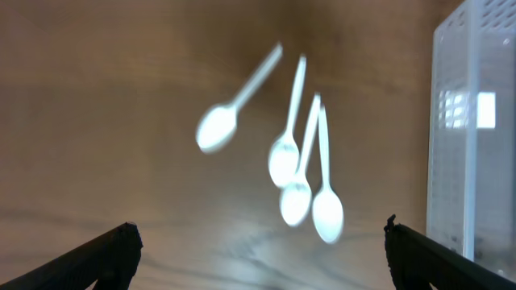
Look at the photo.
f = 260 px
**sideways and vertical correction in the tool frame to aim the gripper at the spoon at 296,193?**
4.7 cm right, 13.1 cm down

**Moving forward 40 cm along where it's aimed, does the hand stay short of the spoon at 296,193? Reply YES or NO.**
NO

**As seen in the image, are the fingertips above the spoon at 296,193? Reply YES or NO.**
NO

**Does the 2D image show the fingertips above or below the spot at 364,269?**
above

